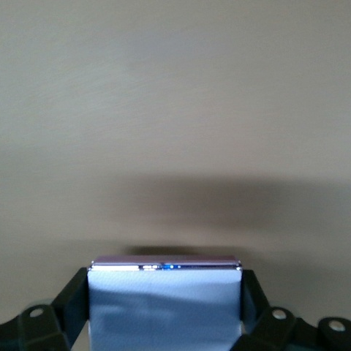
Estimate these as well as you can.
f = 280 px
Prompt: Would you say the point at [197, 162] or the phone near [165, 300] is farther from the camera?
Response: the point at [197, 162]

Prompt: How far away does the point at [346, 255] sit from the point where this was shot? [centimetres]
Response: 17.5 cm

